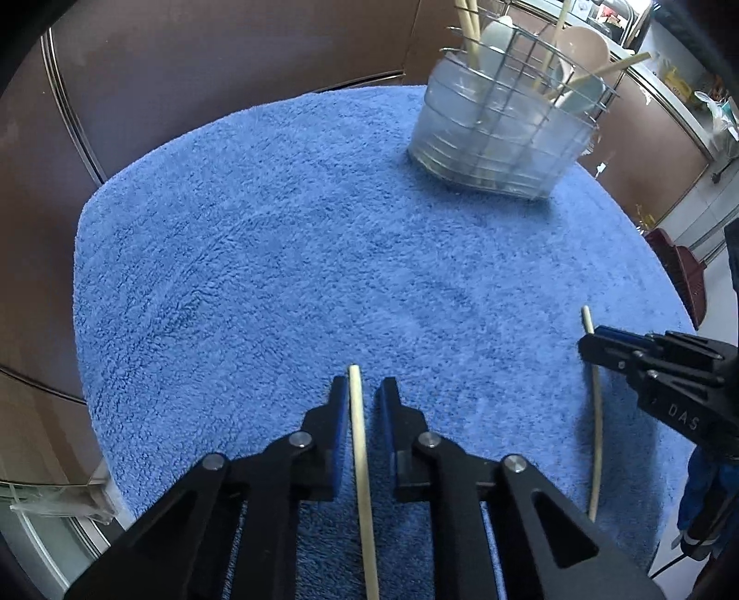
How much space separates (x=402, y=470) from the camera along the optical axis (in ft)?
0.237

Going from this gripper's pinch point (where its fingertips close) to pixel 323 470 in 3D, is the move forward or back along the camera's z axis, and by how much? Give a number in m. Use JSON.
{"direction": "back", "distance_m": 0.059}

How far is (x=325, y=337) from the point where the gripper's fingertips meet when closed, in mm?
29

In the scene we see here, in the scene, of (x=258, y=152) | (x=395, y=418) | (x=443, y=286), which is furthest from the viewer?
(x=258, y=152)

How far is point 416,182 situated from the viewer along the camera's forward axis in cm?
18.7

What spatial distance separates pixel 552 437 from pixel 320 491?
0.129 meters

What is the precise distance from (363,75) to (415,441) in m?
0.523

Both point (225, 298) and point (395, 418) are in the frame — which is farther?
point (225, 298)

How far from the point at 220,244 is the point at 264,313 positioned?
5.4cm

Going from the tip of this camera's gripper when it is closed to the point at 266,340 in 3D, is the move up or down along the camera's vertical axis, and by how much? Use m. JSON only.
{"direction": "up", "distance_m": 0.021}

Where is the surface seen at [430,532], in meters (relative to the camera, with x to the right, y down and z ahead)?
(0.029, 0.100, 0.097)

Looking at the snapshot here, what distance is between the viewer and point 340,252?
15.2 cm

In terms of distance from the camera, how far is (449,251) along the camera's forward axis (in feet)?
0.534

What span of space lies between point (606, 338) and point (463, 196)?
0.139 meters

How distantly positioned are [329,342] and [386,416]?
0.046 meters

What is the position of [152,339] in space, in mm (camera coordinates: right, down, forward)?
(-112, 15, 117)

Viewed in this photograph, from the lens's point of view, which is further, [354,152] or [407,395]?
[354,152]

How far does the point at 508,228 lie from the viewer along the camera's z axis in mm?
182

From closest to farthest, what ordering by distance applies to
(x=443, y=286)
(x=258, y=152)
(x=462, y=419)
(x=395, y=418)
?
(x=395, y=418) < (x=462, y=419) < (x=443, y=286) < (x=258, y=152)

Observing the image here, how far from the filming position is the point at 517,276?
0.536ft

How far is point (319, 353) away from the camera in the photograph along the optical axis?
127 mm

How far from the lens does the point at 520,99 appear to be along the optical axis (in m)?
0.122

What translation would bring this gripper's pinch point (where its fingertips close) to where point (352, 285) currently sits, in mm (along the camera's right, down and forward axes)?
(-6, -48, 14)

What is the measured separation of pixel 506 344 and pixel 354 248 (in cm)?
10.0

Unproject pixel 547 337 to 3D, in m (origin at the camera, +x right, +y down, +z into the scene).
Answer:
(0.111, 0.016, 0.148)

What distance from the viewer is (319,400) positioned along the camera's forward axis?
0.388 feet
